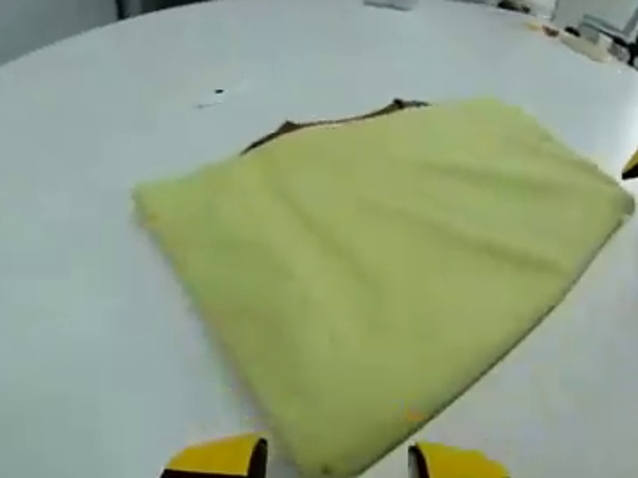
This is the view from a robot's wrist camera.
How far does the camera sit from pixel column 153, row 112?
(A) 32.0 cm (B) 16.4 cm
(A) 32.0 cm
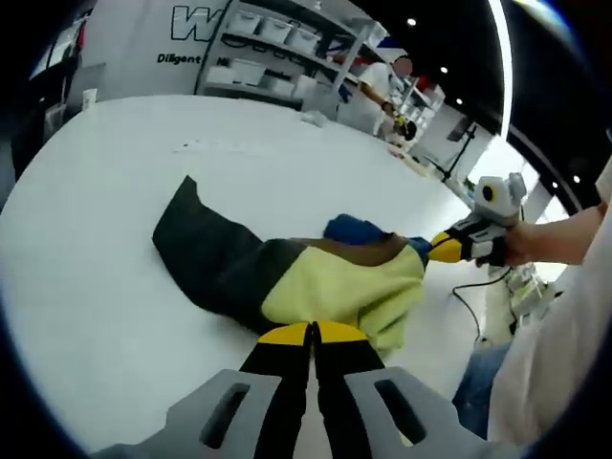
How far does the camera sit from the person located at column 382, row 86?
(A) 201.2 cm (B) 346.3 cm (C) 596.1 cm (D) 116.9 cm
(D) 116.9 cm
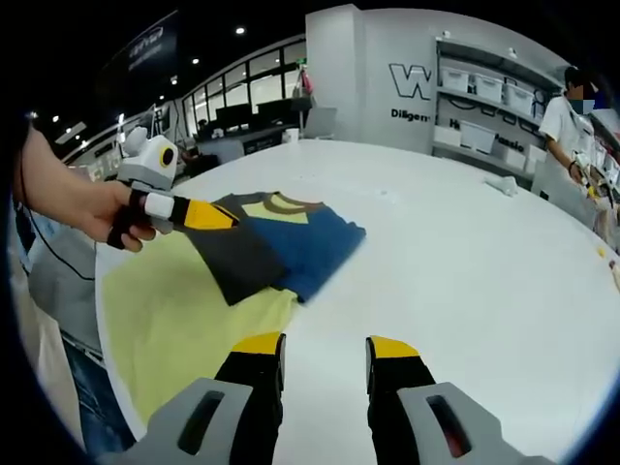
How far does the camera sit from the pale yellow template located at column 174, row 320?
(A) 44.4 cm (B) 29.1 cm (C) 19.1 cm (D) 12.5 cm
(C) 19.1 cm
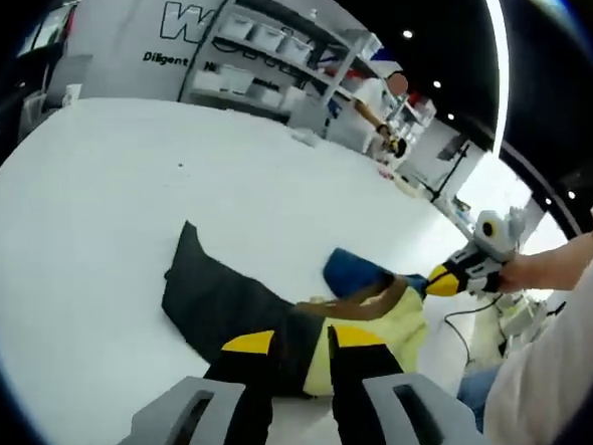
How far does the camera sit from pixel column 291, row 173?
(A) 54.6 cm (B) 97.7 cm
(A) 54.6 cm
